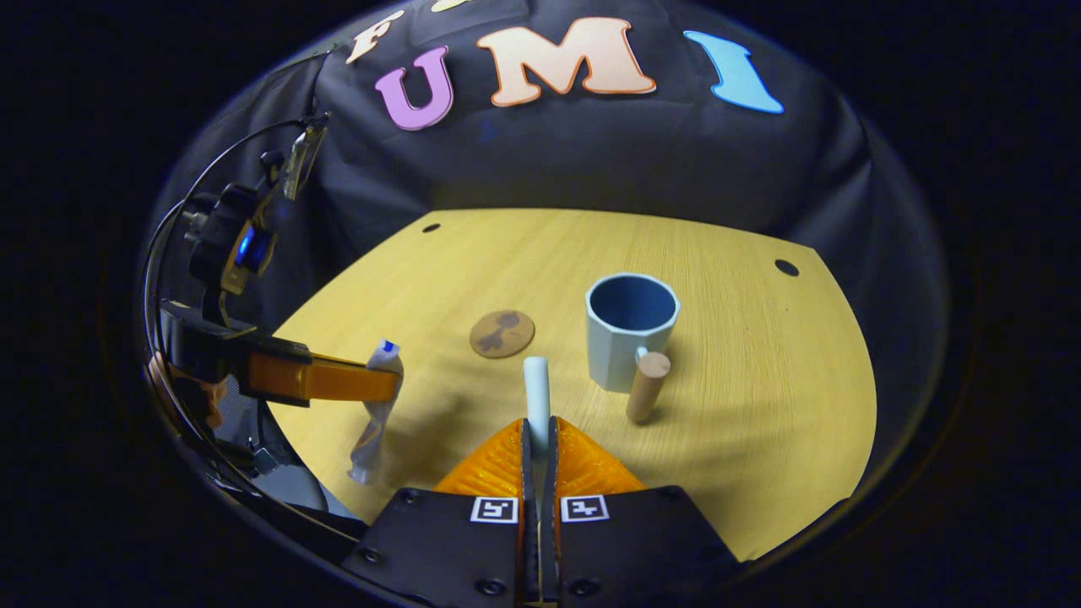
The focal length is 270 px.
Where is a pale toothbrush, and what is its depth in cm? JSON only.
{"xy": [536, 390], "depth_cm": 13.4}
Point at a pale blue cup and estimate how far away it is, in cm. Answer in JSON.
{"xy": [628, 337], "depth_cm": 16.4}
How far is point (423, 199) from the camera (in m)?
0.674
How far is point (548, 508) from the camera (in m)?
0.065
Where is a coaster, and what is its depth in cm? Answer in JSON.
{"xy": [502, 333], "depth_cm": 30.6}
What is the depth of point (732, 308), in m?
0.276
